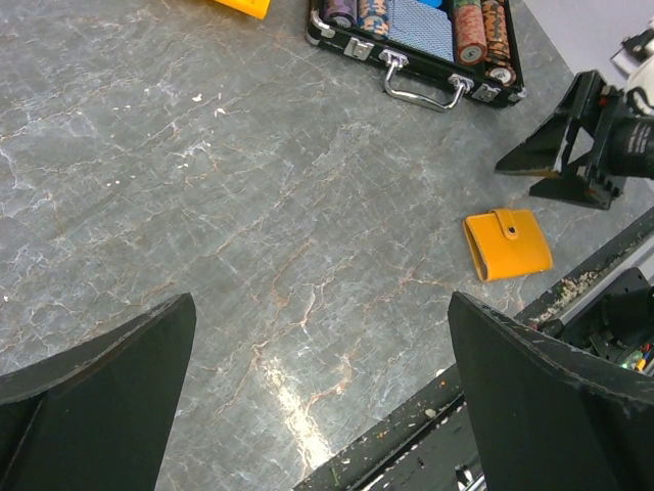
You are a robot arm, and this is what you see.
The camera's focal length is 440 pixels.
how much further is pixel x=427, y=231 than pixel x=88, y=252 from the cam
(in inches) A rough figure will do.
5 inches.

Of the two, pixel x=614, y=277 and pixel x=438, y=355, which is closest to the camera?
Pixel x=438, y=355.

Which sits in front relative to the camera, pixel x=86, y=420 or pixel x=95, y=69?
Pixel x=86, y=420.

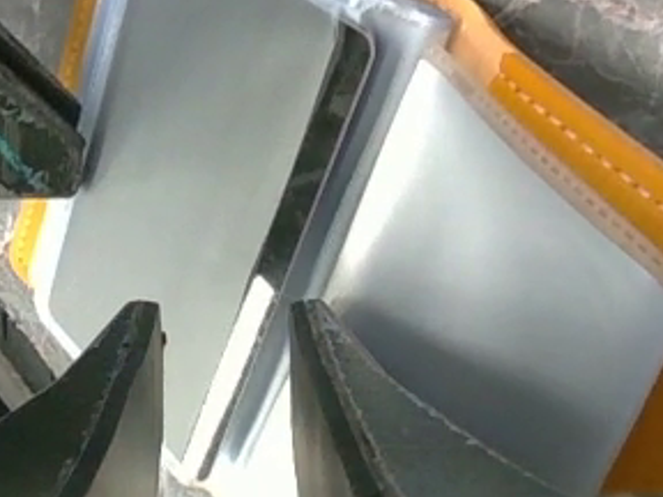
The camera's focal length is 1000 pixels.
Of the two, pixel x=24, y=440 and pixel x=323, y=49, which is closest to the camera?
Pixel x=24, y=440.

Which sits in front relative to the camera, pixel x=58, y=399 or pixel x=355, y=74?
Pixel x=58, y=399.

